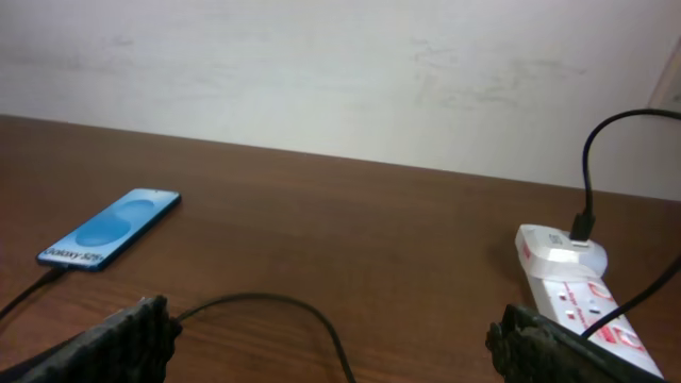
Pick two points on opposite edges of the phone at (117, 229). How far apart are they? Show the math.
Physical size ≈ 15.6 cm
Edge pixels: (62, 267), (173, 191)
Size in the image = √((173 - 62)² + (267 - 191)²) = 135 px
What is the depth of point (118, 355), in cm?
7.3
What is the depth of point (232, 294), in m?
0.332
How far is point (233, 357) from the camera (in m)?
0.274
